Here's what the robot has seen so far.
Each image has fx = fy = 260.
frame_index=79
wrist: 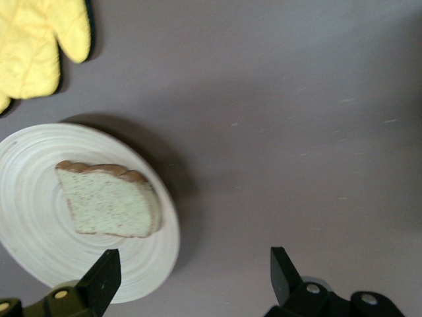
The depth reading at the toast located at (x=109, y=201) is 14 in.
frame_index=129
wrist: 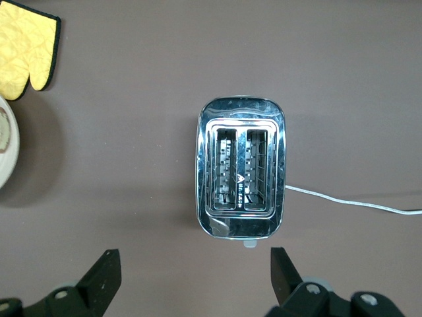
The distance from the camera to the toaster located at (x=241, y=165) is 17 in.
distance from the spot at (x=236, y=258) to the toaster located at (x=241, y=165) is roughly 12 in
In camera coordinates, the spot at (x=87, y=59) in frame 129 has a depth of 24 in.
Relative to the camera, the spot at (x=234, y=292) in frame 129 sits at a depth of 25 in.
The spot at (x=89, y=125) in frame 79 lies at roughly 14 in from the camera.
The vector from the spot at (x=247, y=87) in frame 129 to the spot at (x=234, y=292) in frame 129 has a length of 20 in.
